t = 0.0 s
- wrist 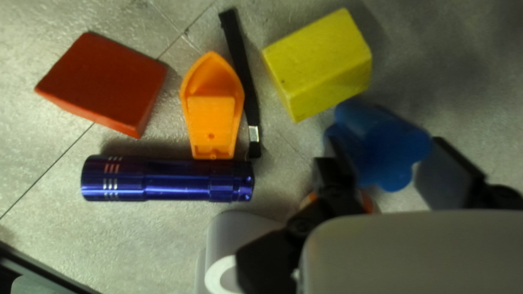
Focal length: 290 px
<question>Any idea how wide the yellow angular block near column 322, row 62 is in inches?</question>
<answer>roughly 1.6 inches</answer>
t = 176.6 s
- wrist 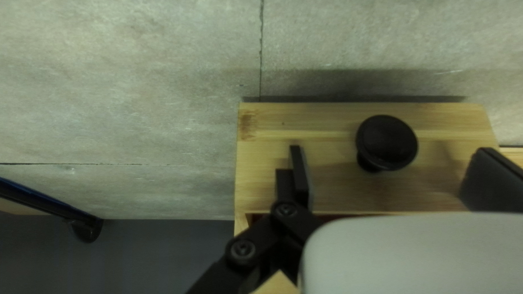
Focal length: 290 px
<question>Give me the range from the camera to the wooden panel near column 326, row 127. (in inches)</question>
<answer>The camera is 6.9 inches from the wooden panel near column 326, row 127.</answer>
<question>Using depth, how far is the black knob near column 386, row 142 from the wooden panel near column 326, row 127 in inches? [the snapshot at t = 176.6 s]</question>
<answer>Looks like 1.3 inches.</answer>
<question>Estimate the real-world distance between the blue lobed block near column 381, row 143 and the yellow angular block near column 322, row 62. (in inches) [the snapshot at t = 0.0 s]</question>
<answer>I'd say 1.9 inches.</answer>
